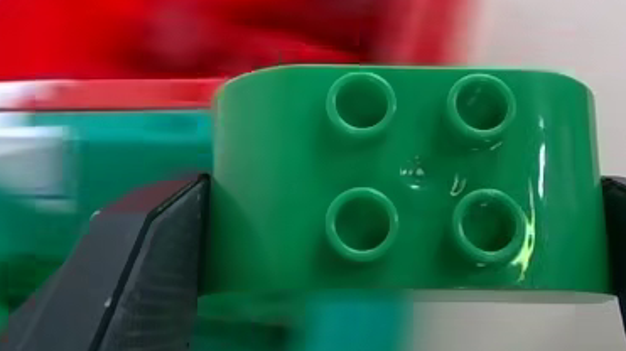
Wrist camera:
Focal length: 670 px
Query: What length does the larger green brick at pixel (412, 183) have? Tell me briefly.
Result: 5.6cm end to end.
Query: would the larger green brick at pixel (412, 183) be more than 1cm across
Result: Yes.
